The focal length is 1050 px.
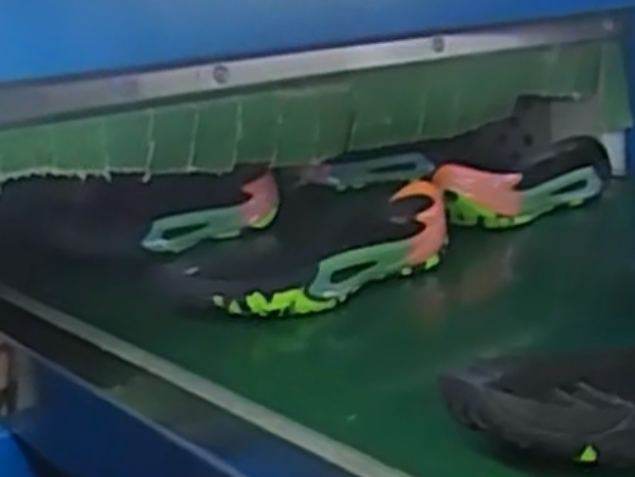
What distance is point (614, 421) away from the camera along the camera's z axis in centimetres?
43.1

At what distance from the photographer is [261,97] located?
885mm

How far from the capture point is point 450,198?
89.6 cm

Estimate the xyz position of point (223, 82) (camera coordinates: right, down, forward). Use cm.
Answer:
(-7.8, -13.0, 88.5)

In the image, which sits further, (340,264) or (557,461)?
(340,264)

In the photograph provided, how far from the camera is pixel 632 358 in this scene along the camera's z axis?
52.2 cm

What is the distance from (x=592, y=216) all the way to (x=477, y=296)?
5.71 inches

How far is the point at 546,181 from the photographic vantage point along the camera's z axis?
3.101 ft

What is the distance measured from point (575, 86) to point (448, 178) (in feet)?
0.957

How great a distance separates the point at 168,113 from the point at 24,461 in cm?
28.9

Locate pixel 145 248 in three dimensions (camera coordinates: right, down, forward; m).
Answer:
(-0.148, 0.009, 0.908)

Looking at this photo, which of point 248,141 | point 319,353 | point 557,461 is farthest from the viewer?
point 248,141

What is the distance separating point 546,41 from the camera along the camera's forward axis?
41.26 inches

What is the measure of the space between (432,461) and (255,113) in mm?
466

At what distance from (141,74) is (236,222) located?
0.657 ft

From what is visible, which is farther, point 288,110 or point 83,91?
point 288,110

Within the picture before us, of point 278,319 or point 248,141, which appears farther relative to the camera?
point 248,141

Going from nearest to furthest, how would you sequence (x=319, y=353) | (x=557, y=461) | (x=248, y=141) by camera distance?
(x=557, y=461) → (x=319, y=353) → (x=248, y=141)

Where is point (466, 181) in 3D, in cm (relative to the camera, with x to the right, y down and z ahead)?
(12.6, -4.8, 89.2)

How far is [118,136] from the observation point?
825 mm

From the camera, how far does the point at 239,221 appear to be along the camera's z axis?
973 millimetres

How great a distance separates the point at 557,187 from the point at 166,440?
1.760 feet

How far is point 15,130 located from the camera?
78.8 cm
